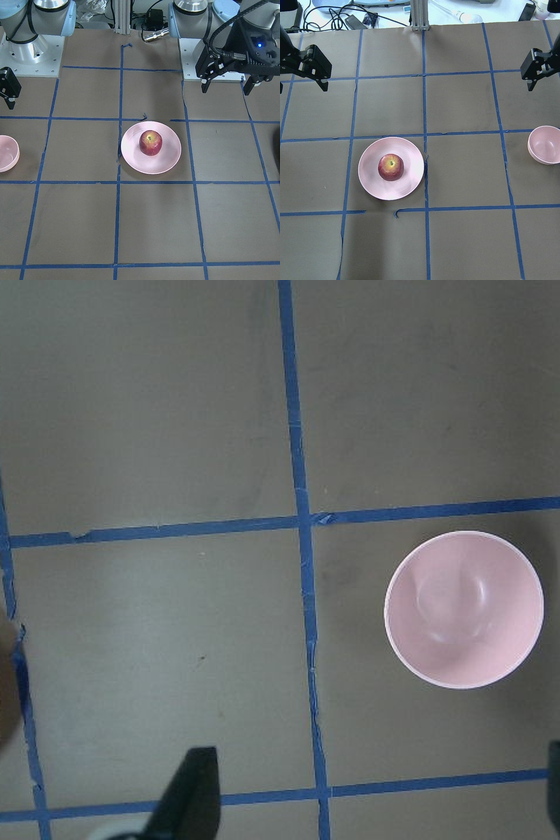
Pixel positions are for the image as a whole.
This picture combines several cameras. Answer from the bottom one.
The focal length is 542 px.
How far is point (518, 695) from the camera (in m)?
0.466
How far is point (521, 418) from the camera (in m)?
0.433
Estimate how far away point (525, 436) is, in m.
0.435
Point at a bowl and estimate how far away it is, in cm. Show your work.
Position in the image: (465, 610)
Edges: (464, 531), (464, 688)
Apparent size = 688 - 531 = 157 px
Real size ~ 11.8 cm
Distance from the camera = focal length * real size / apparent size = 542 * 11.8 / 157 = 40.7 cm
